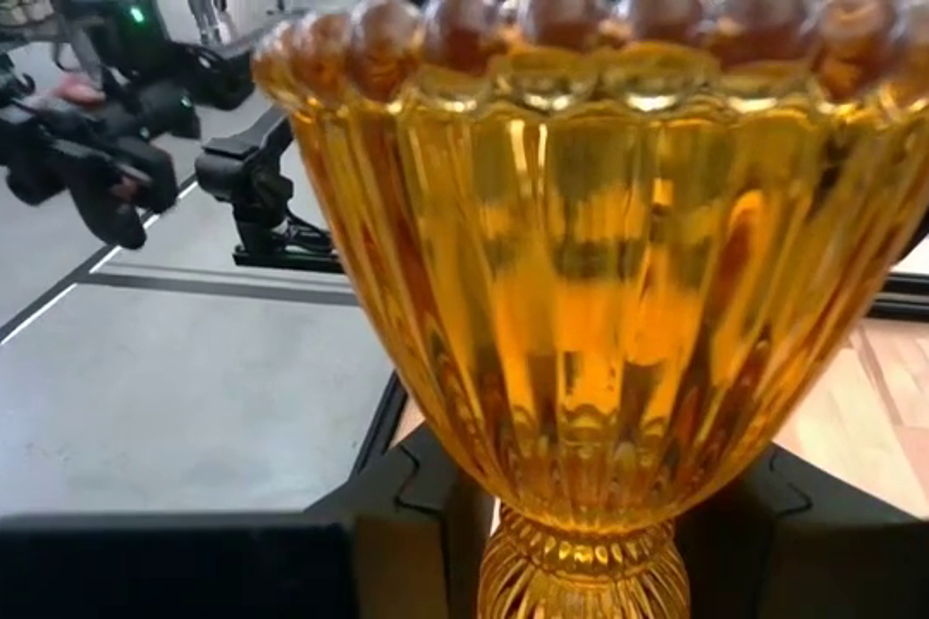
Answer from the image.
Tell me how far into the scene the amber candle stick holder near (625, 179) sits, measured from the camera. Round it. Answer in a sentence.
The depth is 5 cm.
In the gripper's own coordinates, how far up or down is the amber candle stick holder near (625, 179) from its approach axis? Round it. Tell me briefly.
Should be 5 cm up.
